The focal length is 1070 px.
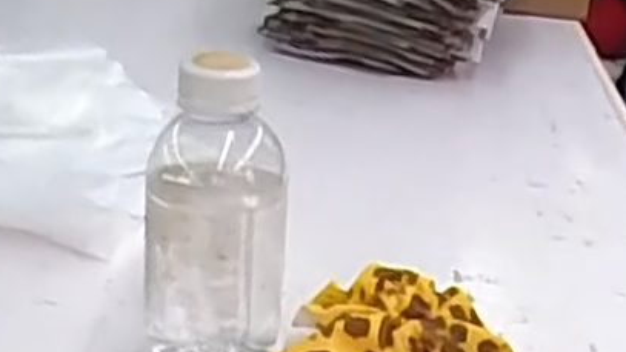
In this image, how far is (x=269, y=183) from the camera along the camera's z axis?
0.546m

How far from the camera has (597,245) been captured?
0.719 metres

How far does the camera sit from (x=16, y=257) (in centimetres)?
65.3

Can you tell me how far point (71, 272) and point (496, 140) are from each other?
0.407m

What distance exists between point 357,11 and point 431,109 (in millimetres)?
146

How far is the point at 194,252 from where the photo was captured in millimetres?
516

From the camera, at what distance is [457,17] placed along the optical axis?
3.456ft

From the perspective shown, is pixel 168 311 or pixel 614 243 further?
pixel 614 243

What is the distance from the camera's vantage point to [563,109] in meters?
0.990

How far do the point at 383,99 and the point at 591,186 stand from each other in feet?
0.870

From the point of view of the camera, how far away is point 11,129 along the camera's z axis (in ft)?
2.666

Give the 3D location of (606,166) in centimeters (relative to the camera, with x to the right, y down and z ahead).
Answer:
(24.4, -0.8, 87.8)

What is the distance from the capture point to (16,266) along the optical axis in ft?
2.111

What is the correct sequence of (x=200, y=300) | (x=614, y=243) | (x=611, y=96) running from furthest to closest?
1. (x=611, y=96)
2. (x=614, y=243)
3. (x=200, y=300)

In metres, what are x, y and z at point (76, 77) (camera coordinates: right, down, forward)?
(-0.205, -0.086, 0.941)

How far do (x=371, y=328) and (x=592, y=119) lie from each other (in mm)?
519

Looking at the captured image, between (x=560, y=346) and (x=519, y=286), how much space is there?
0.220ft

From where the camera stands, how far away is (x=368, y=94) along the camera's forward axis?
1.043 meters

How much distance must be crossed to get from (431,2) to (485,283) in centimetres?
45.6

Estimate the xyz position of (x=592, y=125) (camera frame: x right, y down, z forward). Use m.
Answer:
(0.256, -0.046, 0.966)

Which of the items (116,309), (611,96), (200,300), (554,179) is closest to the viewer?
(200,300)

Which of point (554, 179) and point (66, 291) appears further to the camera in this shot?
point (554, 179)

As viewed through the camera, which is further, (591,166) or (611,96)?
(611,96)
